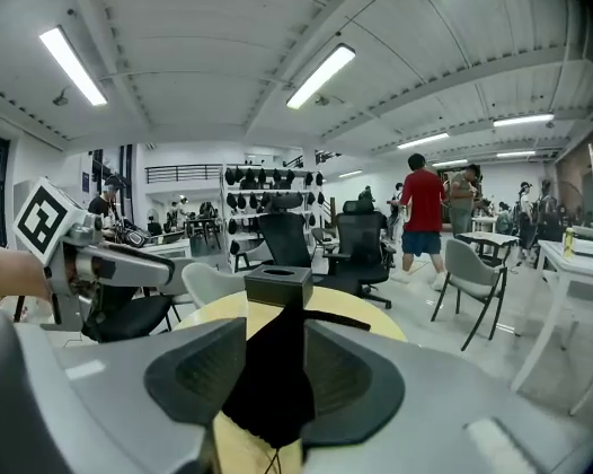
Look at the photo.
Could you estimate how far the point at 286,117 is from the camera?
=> About 9.6 feet
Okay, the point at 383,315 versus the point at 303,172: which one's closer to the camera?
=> The point at 383,315
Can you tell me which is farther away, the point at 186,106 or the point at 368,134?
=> The point at 368,134
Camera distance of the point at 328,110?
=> About 9.0 feet
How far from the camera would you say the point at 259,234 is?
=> About 9.4 feet
